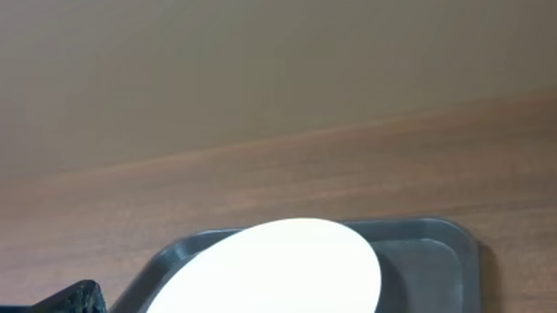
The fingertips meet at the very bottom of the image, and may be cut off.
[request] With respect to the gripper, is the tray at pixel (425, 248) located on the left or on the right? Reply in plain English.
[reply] The lateral correction needed for the tray at pixel (425, 248) is to the right.
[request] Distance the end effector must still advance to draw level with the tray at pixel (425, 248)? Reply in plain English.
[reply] The gripper's remaining advance to be level with the tray at pixel (425, 248) is 0.232 m.
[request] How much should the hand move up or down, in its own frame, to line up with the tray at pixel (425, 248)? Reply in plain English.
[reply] The up/down offset of the tray at pixel (425, 248) from the tool axis, in the gripper's own frame, is 0.170 m down.
